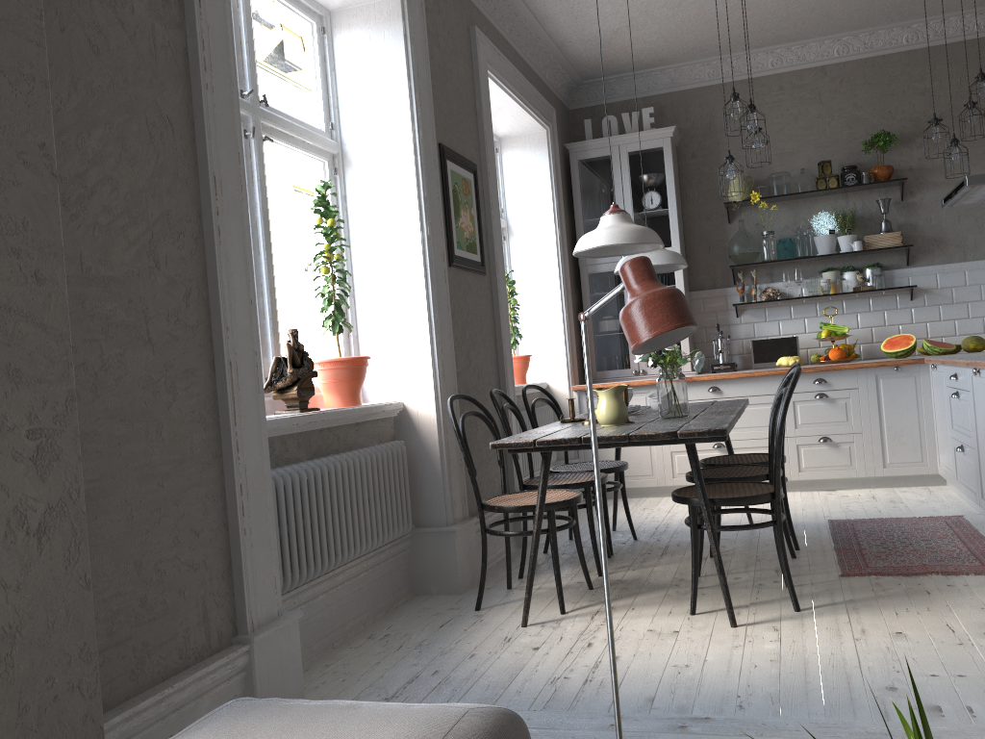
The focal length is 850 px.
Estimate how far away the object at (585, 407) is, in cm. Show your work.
Endpoints: (594, 389), (594, 420)
Real size: about 13.7 cm
Apparent size = 420 - 389 = 31 px
Depth = focal length * real size / apparent size = 850 * 13.7 / 31 = 375.6 cm
